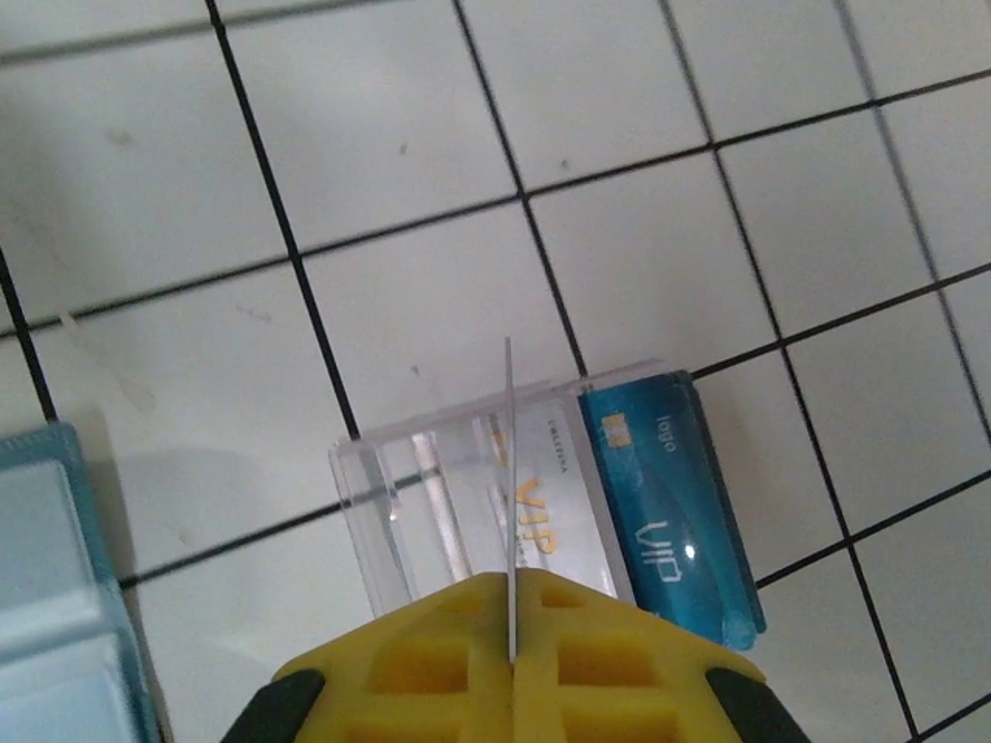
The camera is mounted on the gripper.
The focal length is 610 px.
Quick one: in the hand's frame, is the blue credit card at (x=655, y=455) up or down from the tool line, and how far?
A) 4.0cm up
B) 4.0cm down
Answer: B
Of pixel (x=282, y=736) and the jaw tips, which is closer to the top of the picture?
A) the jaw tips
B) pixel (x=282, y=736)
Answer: A
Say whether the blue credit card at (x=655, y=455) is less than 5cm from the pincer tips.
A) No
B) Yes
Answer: A
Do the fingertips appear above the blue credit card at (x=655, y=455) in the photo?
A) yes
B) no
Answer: B
